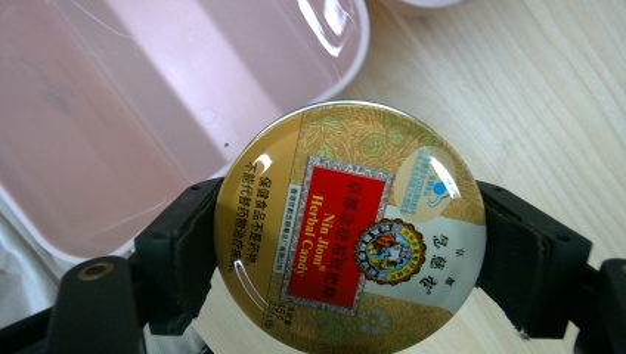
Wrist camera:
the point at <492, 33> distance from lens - 232 mm
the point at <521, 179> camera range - 242 mm
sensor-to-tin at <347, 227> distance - 71 mm
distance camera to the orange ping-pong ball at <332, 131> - Not in frame
